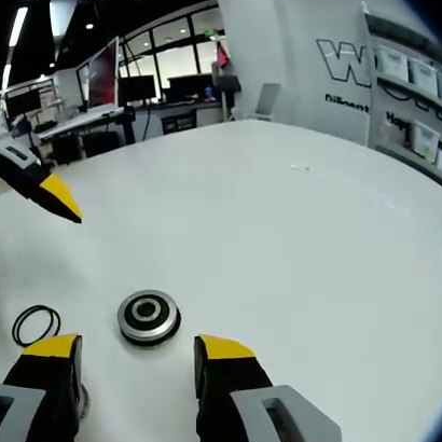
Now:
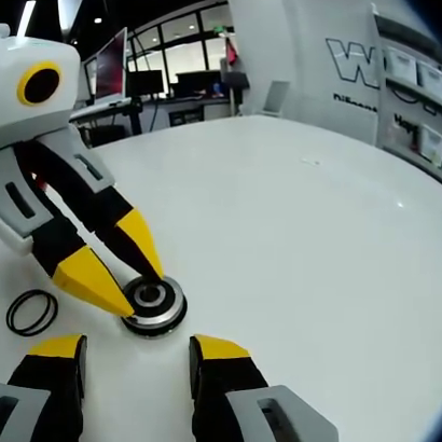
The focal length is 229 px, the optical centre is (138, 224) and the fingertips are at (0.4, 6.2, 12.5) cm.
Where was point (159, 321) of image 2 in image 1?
[155, 333]
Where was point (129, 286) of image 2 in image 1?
[127, 301]
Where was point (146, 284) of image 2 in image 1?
[142, 299]
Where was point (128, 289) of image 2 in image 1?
[126, 304]
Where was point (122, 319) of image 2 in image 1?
[121, 332]
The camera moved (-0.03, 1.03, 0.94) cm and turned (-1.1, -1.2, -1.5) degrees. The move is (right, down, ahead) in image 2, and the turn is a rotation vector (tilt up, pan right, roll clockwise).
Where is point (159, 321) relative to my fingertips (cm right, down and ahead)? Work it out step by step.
Match in image 1: (155, 333)
Lens distortion: too large to triangulate
Depth by eye ~ 12.1 cm
Right of the camera ~ 1.2 cm
Down from the camera ~ 5.5 cm
From the fingertips = (right, down, depth) - fingertips = (1.2, 5.5, 12.1) - (0.4, 6.2, 12.5) = (0.8, -0.7, -0.4) cm
Between the fingers? yes
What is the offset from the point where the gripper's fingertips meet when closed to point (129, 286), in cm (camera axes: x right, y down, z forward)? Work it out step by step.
Match in image 1: (127, 301)
Lens distortion: too large to triangulate
Depth by eye ~ 14.6 cm
Right of the camera ~ -0.5 cm
Down from the camera ~ 4.1 cm
From the fingertips = (right, down, depth) - fingertips = (-0.5, 4.1, 14.6) - (0.4, 6.2, 12.5) = (-0.9, -2.1, 2.1) cm
Between the fingers? no
